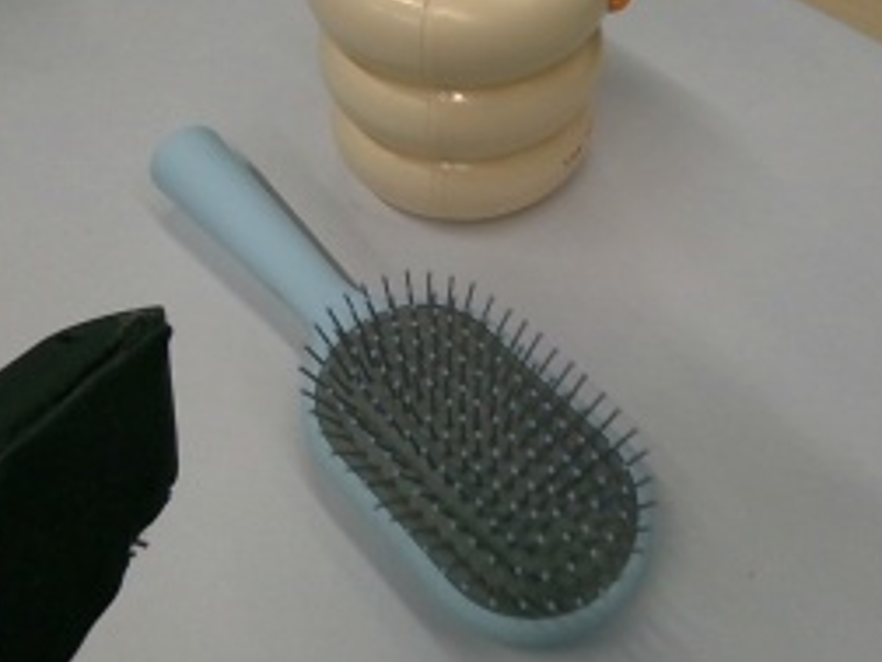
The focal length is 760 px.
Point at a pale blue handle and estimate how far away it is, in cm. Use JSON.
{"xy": [208, 176], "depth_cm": 27.3}
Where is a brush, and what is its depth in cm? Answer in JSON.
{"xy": [467, 436], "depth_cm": 21.9}
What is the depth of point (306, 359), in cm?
26.2
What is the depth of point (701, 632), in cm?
21.1
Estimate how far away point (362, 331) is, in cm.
24.1
